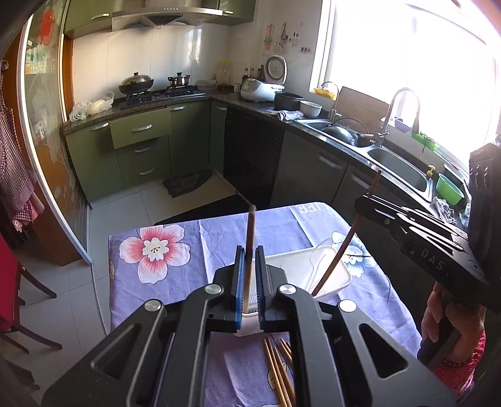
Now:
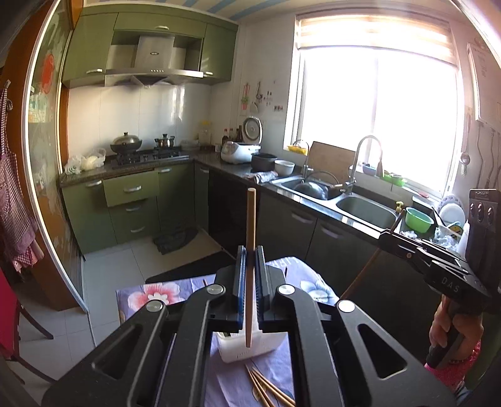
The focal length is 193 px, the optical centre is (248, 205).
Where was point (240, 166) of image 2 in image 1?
[261, 104]
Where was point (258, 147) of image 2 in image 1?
[282, 87]
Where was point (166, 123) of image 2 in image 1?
[181, 63]
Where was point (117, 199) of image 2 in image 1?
[125, 140]
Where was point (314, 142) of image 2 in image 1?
[343, 88]
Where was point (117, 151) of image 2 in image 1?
[126, 91]
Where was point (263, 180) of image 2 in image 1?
[288, 118]
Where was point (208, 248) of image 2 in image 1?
[222, 191]
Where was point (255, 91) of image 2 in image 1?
[280, 32]
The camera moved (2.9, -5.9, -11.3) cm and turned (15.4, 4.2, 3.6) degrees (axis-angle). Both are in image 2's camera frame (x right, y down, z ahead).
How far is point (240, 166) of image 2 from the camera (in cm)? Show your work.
Match in image 1: (261, 104)
Lens distortion: too large to triangulate
Estimated depth ≈ 148.9 cm
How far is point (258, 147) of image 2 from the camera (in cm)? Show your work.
Match in image 1: (282, 87)
Lens distortion: too large to triangulate
Estimated depth ≈ 161.0 cm
